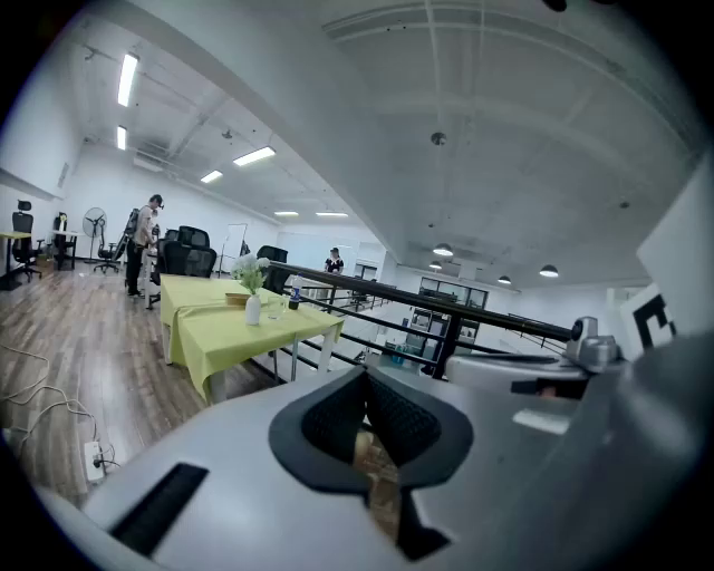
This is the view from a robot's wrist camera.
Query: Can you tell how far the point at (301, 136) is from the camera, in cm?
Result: 119cm.
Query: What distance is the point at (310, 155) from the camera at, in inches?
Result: 58in.
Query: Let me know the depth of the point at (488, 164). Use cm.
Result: 217cm.
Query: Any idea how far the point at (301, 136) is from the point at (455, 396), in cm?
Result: 187cm.
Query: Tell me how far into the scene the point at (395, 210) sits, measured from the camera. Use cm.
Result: 380cm.
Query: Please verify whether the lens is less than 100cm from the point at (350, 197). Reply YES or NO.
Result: NO.
